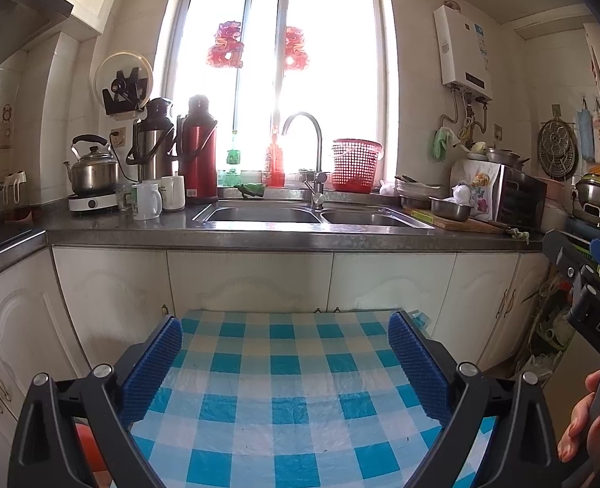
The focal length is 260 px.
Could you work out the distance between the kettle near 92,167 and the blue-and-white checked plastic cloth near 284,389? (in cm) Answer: Around 89.7 cm.
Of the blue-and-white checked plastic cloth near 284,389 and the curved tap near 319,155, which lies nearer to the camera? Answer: The nearer one is the blue-and-white checked plastic cloth.
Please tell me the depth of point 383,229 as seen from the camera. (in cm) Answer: Looks like 64.3 cm.
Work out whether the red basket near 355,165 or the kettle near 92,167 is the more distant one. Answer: I think the red basket.
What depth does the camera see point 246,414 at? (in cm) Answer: That's 32.2 cm.
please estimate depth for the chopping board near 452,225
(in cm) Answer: 72.6 cm, roughly.
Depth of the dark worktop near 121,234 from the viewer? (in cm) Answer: I'd say 49.9 cm.
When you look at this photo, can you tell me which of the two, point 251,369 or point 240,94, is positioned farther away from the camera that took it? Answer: Point 240,94 is further away.
